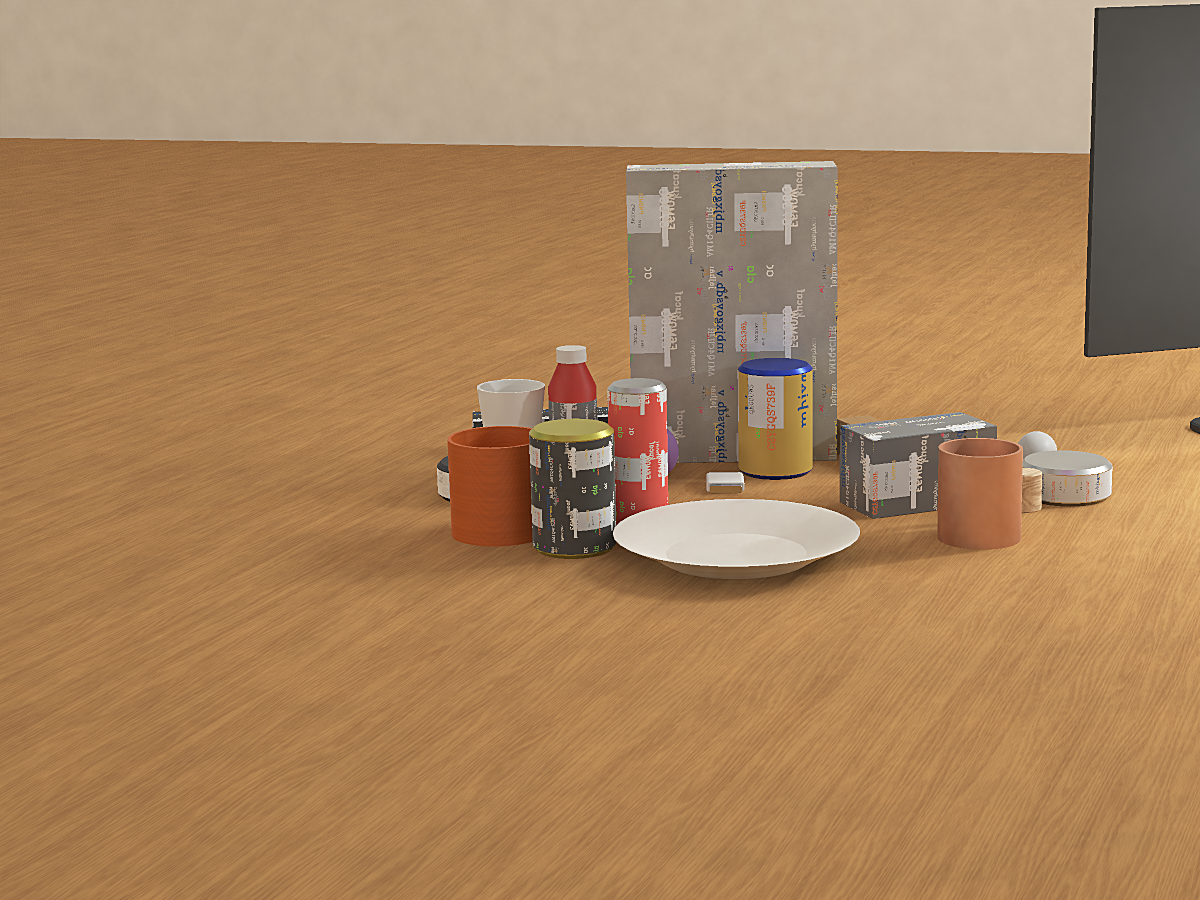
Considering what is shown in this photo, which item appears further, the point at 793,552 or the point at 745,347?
the point at 745,347

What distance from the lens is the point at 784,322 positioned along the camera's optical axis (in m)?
2.092

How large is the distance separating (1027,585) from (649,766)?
486mm

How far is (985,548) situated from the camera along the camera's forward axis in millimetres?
1803

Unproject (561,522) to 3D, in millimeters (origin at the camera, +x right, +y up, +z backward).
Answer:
(-33, -63, -1795)

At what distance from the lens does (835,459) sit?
6.968 feet

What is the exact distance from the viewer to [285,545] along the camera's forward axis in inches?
73.61

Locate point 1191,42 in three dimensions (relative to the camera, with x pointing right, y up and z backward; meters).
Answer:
(0.579, 0.399, -2.034)

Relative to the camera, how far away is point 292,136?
19.429ft

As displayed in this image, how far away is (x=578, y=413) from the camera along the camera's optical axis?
2.072 m

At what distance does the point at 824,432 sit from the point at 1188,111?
1.567 feet

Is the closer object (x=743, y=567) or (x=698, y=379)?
(x=743, y=567)

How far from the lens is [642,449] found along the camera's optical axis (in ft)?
6.093

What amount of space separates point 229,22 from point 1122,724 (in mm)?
4939

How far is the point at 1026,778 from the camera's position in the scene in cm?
131.0

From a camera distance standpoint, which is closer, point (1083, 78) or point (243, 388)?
point (243, 388)

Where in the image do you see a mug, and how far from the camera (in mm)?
(979, 493), 1792 mm

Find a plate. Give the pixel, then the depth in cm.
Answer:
(736, 536), 184.7 cm

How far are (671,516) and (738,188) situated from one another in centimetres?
38.2
